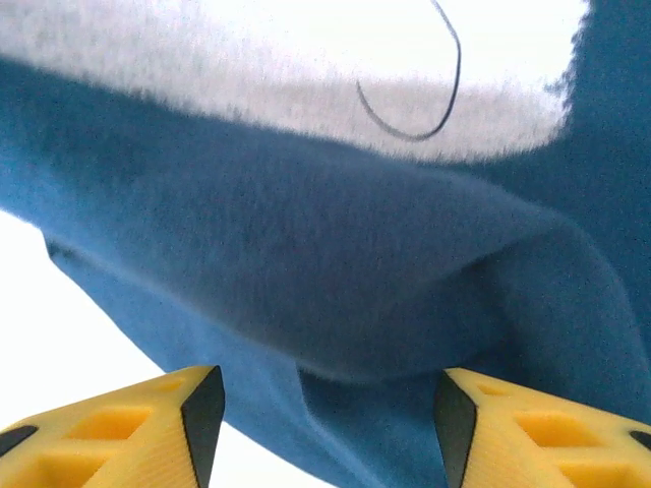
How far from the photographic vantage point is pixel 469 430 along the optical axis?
76mm

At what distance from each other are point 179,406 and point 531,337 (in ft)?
0.259

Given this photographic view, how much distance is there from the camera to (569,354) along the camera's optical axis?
9.1 cm

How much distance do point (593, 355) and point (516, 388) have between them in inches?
1.04

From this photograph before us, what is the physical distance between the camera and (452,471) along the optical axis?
0.280ft

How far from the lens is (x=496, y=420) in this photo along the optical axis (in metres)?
0.067

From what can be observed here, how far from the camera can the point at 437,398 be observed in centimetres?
9.5

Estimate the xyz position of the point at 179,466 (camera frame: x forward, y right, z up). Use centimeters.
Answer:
(7.1, -2.6, -4.0)

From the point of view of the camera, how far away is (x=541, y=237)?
0.311ft

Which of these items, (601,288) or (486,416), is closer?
(486,416)

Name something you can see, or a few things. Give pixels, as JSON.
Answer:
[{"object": "shirt", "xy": [305, 254]}]

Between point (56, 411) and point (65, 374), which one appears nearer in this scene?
point (56, 411)

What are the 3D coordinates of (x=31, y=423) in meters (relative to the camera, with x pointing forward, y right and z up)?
(0.065, -0.048, -0.030)

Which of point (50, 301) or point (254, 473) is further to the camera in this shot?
point (50, 301)

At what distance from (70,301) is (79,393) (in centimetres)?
5.4

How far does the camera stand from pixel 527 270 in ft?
0.310

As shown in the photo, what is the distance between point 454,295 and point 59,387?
24.3 centimetres

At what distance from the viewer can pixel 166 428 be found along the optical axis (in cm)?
6.6
